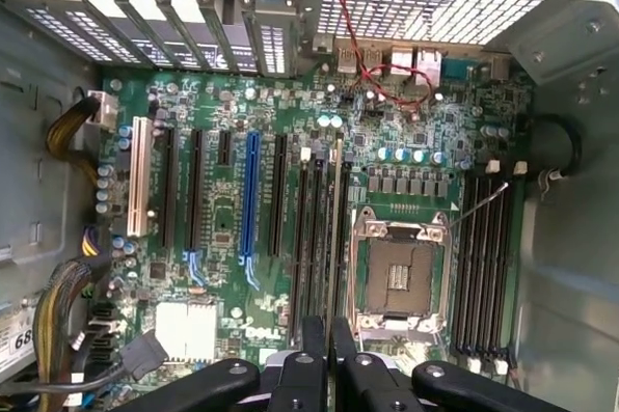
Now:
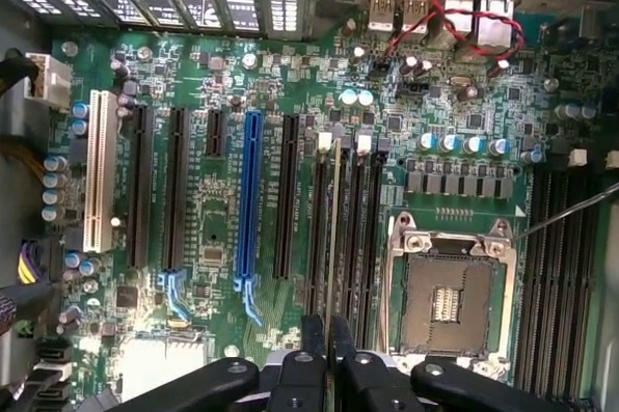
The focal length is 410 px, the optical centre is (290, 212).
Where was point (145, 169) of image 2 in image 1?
[172, 175]
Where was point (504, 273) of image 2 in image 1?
[442, 253]
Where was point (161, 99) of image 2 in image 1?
[184, 122]
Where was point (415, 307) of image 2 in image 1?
[375, 279]
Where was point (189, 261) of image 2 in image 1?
[204, 243]
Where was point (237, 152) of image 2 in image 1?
[241, 161]
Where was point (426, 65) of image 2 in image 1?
[381, 98]
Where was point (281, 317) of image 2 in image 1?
[274, 285]
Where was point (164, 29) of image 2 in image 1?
[186, 70]
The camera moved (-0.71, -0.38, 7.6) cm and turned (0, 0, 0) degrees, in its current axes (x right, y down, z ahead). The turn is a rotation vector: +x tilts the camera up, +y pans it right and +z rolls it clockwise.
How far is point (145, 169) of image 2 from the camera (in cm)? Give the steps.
Same point in image 1: (172, 175)
Lens distortion: small
With the camera's turn undone = (172, 175) rotated by (0, 0, 0) degrees = (172, 175)
Shift in x = 172 - 145 = 27 px
Pixels from centre = 172 - 290 = -118 px
Depth = (focal length * move right - pixels from centre * move ahead) / shift = (410 * (-0.71) - (-118) * 7.6) / 27 = (-291.1 - (-896.8)) / 27 = 605.7 / 27 = 22.4 cm
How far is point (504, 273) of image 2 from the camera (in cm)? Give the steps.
Same point in image 1: (442, 253)
Lens distortion: small
With the camera's turn undone = (442, 253) rotated by (0, 0, 0) degrees = (442, 253)
Shift in x = 442 - 504 = -62 px
Pixels from centre = 442 - 290 = 152 px
Depth = (focal length * move right - pixels from centre * move ahead) / shift = (410 * (-0.71) - 152 * 7.6) / (-62) = (-291.1 - 1155.2) / (-62) = -1446.3 / (-62) = 23.3 cm
